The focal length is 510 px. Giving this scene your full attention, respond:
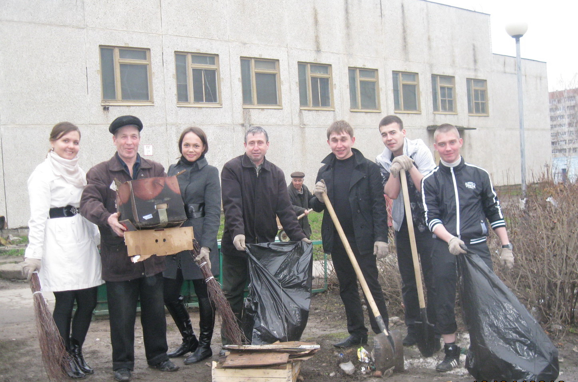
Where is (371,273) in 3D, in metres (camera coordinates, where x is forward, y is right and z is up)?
(4.12, 0.68, -0.67)

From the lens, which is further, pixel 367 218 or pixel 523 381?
pixel 367 218

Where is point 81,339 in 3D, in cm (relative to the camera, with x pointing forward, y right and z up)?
(380, -156, -112)

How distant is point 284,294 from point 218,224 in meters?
0.75

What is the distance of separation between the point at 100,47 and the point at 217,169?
8909 mm

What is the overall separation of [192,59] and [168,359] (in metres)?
10.2

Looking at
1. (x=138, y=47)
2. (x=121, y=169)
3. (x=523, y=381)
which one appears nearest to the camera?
(x=523, y=381)

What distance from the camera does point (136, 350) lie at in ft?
14.9

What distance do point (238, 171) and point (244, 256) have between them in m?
0.68

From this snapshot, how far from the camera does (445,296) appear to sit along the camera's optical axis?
3.60 m

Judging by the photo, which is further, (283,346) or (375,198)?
(375,198)

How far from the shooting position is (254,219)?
13.5 feet

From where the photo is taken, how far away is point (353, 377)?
362 centimetres

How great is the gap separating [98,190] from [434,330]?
2726 millimetres

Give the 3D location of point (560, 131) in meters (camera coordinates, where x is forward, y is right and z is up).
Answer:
(57.91, 31.13, 6.76)

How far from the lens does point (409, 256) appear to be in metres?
4.16

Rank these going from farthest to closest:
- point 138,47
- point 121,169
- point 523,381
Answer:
point 138,47 → point 121,169 → point 523,381

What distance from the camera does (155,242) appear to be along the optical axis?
3.48 m

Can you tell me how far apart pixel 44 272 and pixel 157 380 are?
1.12 metres

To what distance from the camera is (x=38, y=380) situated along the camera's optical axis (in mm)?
3680

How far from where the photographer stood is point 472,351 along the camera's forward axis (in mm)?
3334

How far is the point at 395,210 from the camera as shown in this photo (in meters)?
4.15
